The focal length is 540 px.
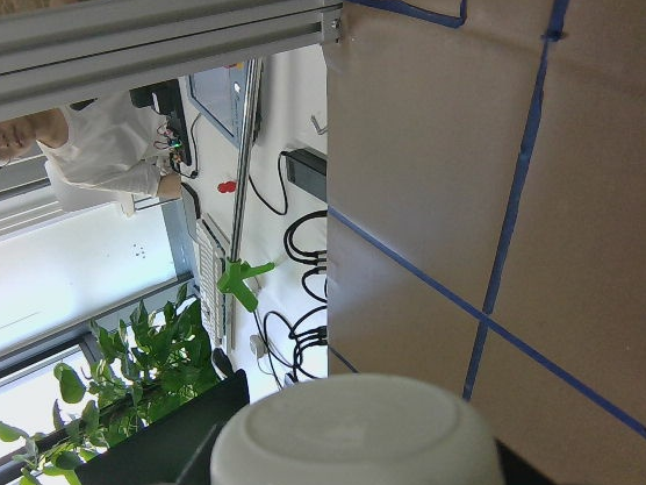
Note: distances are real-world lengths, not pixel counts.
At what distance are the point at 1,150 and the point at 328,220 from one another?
1.024 meters

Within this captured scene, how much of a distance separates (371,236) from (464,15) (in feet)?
0.863

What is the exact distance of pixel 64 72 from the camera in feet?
1.231

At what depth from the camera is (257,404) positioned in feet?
0.476

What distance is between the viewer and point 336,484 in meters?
0.112

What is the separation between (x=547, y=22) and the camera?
35.4cm

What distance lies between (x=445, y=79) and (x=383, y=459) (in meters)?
0.376

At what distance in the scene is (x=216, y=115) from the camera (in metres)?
0.931

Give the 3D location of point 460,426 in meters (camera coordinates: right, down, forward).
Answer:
(0.033, 0.044, 0.129)

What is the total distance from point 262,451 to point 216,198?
1.058m

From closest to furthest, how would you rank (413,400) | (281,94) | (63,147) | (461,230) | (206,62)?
1. (413,400)
2. (206,62)
3. (461,230)
4. (281,94)
5. (63,147)

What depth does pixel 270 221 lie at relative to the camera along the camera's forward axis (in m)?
0.972

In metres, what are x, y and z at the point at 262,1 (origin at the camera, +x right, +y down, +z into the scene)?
(-0.050, -0.197, 0.443)

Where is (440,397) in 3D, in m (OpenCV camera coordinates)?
(0.031, 0.041, 0.142)

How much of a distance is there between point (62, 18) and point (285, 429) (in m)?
0.345

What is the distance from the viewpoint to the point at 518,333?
1.564ft

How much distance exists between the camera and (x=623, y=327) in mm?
391

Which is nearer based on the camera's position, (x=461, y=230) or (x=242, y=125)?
(x=461, y=230)

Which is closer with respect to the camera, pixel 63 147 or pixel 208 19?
pixel 208 19

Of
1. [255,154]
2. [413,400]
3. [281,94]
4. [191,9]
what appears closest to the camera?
[413,400]

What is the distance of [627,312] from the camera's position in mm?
384

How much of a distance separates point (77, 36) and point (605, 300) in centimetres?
41.8

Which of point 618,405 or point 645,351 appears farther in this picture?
point 618,405
